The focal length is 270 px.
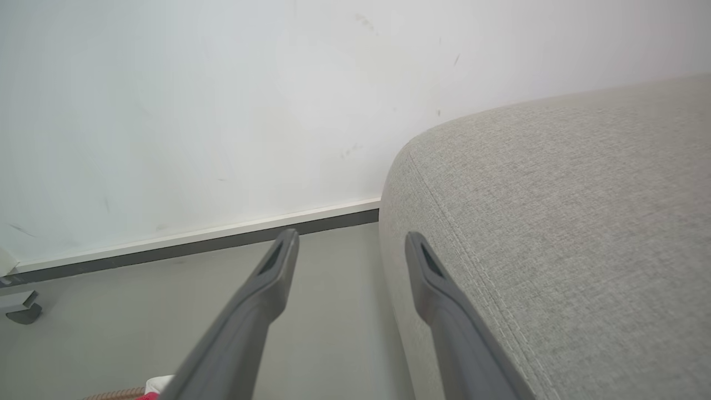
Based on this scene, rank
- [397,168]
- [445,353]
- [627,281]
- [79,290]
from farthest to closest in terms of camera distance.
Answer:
[79,290] → [397,168] → [627,281] → [445,353]

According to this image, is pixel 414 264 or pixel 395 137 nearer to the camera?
pixel 414 264

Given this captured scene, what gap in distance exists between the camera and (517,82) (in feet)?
1.713

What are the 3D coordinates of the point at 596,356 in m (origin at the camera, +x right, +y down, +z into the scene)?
(0.107, 0.060, 0.114)

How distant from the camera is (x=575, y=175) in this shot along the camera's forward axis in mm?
182

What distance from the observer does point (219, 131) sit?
531 mm

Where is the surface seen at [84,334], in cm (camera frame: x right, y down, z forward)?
(-61.2, 25.4, 57.5)

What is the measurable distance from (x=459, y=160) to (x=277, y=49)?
0.390m

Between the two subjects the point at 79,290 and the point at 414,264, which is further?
the point at 79,290

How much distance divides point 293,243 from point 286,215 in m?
0.596

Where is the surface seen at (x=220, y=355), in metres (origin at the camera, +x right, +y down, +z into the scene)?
(-0.031, 0.031, 0.062)

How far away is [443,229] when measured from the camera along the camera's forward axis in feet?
0.699

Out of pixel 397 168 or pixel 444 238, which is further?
pixel 397 168

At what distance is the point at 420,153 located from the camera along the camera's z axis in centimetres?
29.3

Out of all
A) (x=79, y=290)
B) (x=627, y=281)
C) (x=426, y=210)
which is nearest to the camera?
(x=627, y=281)

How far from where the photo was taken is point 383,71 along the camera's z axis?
1.610 feet

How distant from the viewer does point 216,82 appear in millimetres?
476

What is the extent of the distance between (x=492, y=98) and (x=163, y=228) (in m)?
0.815

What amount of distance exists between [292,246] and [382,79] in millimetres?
492

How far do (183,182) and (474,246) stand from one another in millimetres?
628

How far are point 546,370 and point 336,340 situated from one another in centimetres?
41.7

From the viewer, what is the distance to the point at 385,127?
1.833 feet

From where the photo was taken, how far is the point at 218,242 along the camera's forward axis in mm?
704
